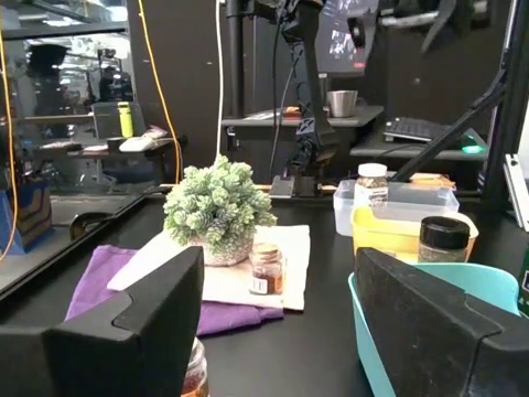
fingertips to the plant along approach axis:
31.5 cm
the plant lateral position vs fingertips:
left by 3.8 cm
